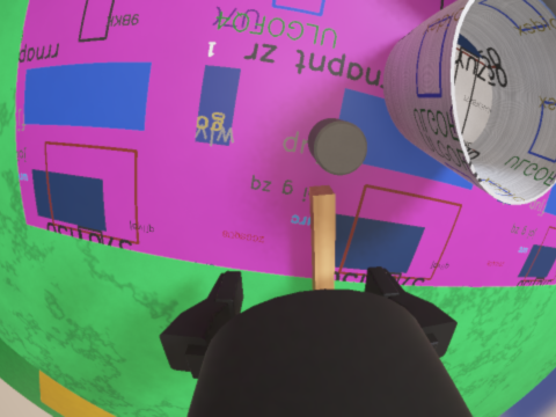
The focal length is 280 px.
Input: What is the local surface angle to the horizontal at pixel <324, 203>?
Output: 0°
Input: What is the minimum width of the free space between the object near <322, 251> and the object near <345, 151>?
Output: 12 mm
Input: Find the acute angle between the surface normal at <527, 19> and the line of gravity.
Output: 86°
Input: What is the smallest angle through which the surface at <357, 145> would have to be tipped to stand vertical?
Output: 90°
